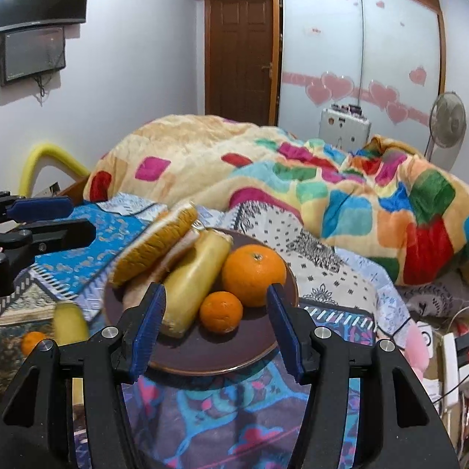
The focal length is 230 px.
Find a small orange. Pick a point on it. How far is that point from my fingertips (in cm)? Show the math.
Where the fingertips would meet: pixel (216, 296), depth ≈ 12.9 cm
Small orange: pixel (221, 310), depth ≈ 17.8 cm
Ahead = object depth − fingertip depth = 17.8 − 12.9 = 4.9 cm
Right of the fingertips ≈ 0.5 cm
Down from the fingertips ≈ 2.6 cm
Straight-line distance = √(ahead² + right² + down²) = √(4.9² + 0.5² + 2.6²) = 5.6 cm
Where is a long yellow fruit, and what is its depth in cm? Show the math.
Location: (191, 280)
Opposite edges: (171, 271), (209, 291)
Size in the image = √((209 − 171)² + (291 − 271)²) = 43 px
True size ≈ 3.7 cm
Depth = focal length × true size / size in the image = 230 × 3.7 / 43 = 19.8 cm
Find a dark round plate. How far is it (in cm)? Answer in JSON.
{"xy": [203, 352], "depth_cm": 17.3}
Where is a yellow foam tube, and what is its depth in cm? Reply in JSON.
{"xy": [49, 150], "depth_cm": 98.2}
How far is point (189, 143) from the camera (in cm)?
69.4
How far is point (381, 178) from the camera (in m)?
0.607
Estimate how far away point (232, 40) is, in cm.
189.2
